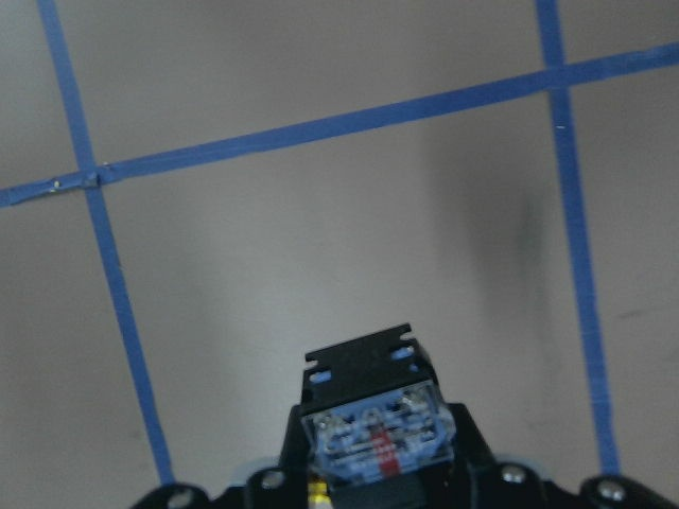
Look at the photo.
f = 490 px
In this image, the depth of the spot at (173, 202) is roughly 26 centimetres.
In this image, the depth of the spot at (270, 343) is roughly 27 centimetres.
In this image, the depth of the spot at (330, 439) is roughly 12 centimetres.
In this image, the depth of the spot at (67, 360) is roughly 28 centimetres.
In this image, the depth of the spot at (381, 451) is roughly 12 centimetres.
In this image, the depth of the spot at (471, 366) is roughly 26 centimetres.
